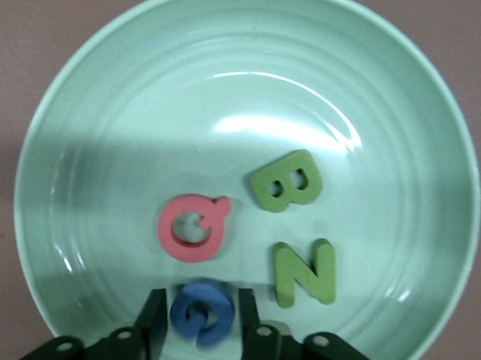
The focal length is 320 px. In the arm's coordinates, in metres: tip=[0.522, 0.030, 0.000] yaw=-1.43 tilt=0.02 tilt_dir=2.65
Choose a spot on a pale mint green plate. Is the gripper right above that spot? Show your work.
Pale mint green plate: pixel (205, 83)
Spot straight below the gripper: (201, 306)
Offset right in the picture ≈ 0.004 m
Offset up in the picture ≈ 0.109 m
Picture right, in the arm's axes = (cos(yaw), sin(yaw)) = (cos(-1.43), sin(-1.43)) = (0.140, -0.990)
Picture up, in the arm's axes = (-sin(yaw), cos(yaw)) = (0.990, 0.140)
Move = offset right × picture right + offset up × picture up = 0.004 × (0.140, -0.990) + 0.109 × (0.990, 0.140) = (0.108, 0.011) m
Goal = tip + move = (0.522, 0.030) + (0.108, 0.011) = (0.630, 0.041) m
Length of the move = √(0.108² + 0.011²) = 0.109 m
Lined up (within 0.02 m)? 0.109 ≥ 0.02, so no
